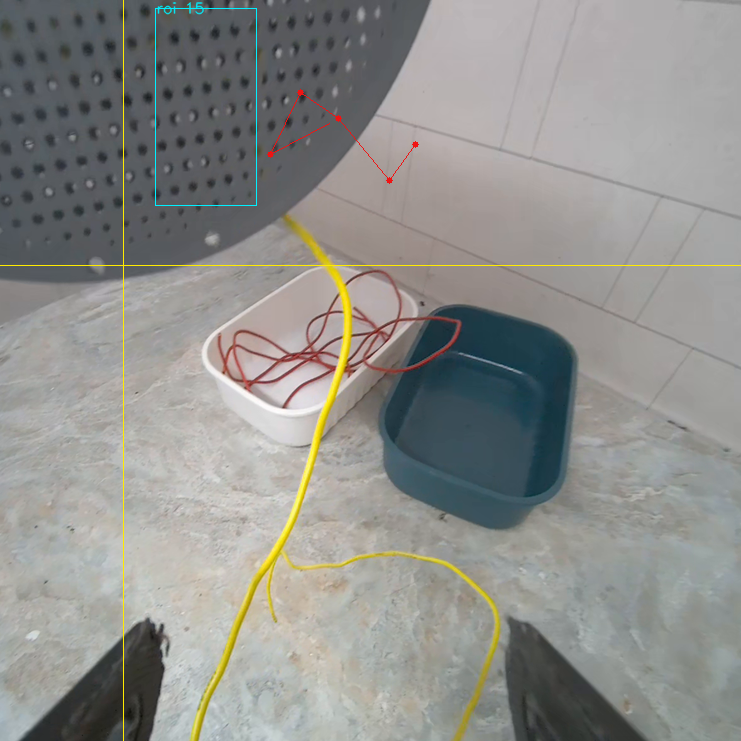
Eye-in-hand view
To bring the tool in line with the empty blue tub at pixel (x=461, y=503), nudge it right.
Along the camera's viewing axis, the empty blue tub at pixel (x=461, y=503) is 36.8 centimeters out.
